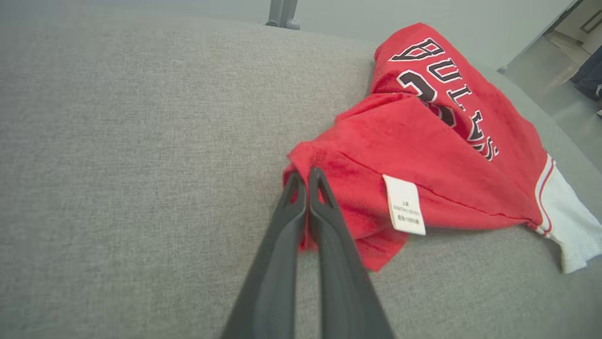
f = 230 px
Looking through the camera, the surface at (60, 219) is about 12.6 centimetres away.
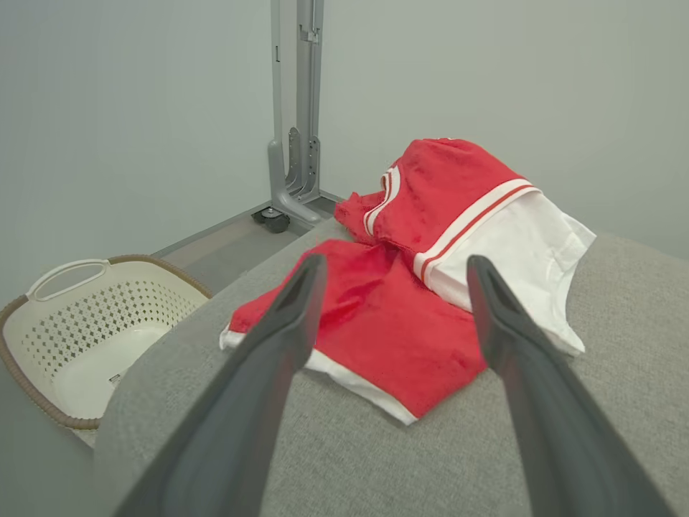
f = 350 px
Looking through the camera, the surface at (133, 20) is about 56.9 centimetres away.
